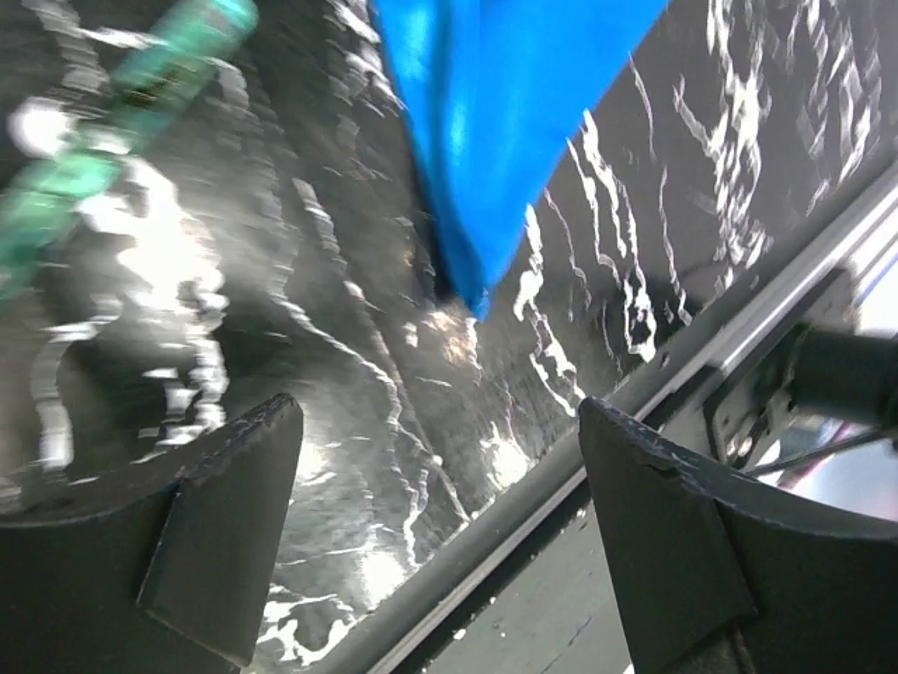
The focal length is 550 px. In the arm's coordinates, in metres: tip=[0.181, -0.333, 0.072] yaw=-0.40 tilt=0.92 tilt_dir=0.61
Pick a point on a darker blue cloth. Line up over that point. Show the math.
Darker blue cloth: at (497, 77)
Spot straight below the gripper: (347, 376)
Offset right in the picture ≈ 0.063 m
Offset up in the picture ≈ 0.115 m
Picture right, in the arm's axes = (cos(yaw), sin(yaw)) = (cos(-0.40), sin(-0.40)) = (0.921, -0.389)
Picture up, in the arm's axes = (-sin(yaw), cos(yaw)) = (0.389, 0.921)
Move = offset right × picture right + offset up × picture up = 0.063 × (0.921, -0.389) + 0.115 × (0.389, 0.921) = (0.103, 0.081) m
New position = tip + move = (0.181, -0.333) + (0.103, 0.081) = (0.284, -0.252) m
Distance to move = √(0.103² + 0.081²) = 0.131 m
Lined up before moving (within 0.02 m)? 0.131 ≥ 0.02, so no
